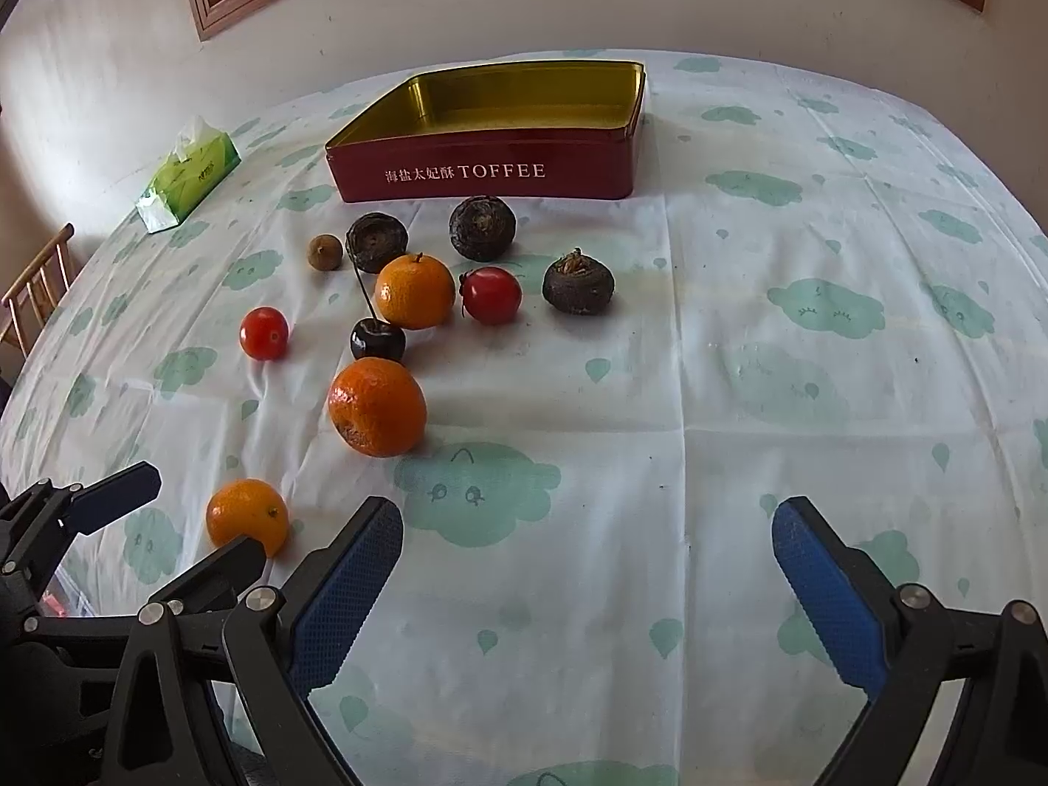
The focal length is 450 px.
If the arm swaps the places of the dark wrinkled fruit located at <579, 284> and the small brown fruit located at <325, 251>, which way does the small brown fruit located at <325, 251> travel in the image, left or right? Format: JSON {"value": "right"}
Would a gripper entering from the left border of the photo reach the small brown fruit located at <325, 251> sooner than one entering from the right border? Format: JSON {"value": "yes"}
